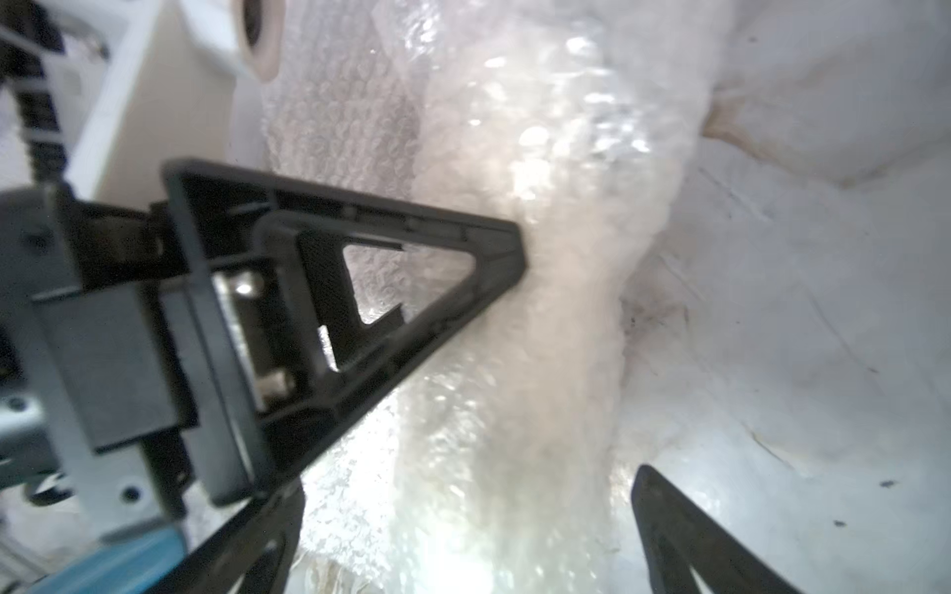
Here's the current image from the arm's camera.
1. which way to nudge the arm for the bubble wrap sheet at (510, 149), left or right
Right.
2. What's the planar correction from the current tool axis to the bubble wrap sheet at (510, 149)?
10 mm to the right, 80 mm up.
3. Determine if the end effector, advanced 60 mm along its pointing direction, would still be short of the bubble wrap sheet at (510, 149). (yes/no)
No.
